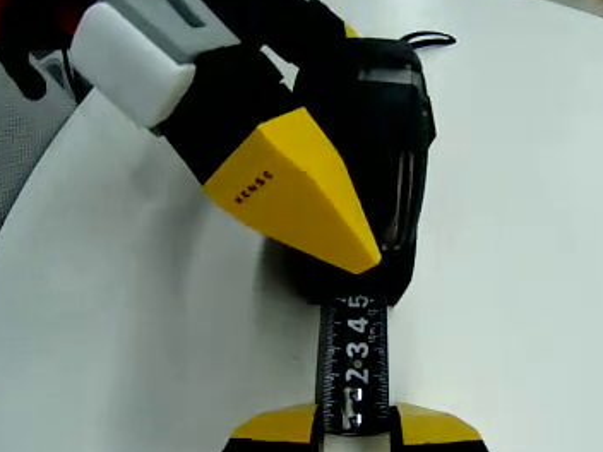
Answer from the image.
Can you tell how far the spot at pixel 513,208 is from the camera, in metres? 0.166m
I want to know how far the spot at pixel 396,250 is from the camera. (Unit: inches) 4.6in
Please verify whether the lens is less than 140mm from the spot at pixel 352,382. yes
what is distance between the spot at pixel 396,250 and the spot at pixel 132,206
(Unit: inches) 6.1in
